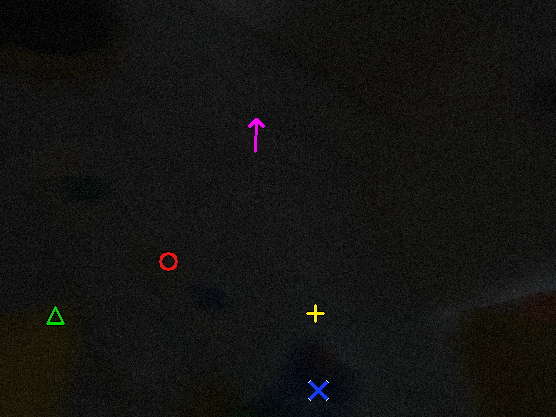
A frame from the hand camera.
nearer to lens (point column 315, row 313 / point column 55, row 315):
point column 55, row 315
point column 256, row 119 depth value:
44 cm
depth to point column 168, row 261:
21 cm
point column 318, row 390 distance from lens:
22 cm
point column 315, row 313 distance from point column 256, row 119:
23 cm
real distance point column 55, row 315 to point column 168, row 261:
12 cm
